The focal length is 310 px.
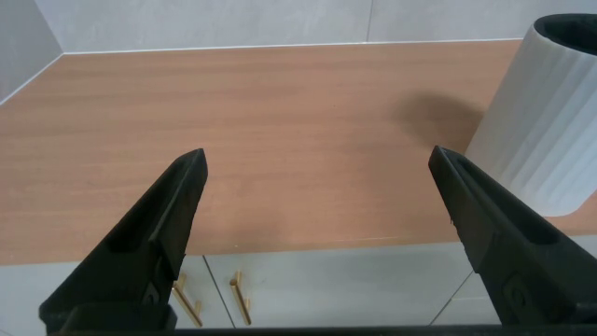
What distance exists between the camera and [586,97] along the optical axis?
0.281 m

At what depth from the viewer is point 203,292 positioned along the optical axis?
16.92 inches

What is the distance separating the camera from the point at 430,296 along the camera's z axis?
53.1 centimetres

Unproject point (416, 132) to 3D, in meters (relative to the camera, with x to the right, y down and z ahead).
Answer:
(0.201, -0.065, 0.512)

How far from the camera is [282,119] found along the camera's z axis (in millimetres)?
534

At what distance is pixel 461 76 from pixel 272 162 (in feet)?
1.642

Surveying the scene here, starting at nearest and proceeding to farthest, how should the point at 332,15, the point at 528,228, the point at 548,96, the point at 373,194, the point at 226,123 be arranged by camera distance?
the point at 528,228 → the point at 548,96 → the point at 373,194 → the point at 226,123 → the point at 332,15

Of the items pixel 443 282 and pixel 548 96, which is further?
pixel 443 282

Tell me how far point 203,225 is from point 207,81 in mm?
378

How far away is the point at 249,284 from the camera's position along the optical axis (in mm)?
420

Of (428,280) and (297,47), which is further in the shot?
(297,47)

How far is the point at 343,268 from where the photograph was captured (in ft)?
1.345

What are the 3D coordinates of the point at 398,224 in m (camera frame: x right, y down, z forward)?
(0.124, 0.066, 0.370)

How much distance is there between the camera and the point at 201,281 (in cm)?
40.2

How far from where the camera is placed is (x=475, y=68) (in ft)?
2.272

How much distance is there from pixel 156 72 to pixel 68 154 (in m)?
0.284

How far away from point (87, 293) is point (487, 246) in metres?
0.107

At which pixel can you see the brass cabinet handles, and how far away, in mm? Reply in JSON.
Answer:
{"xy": [238, 299], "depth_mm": 426}
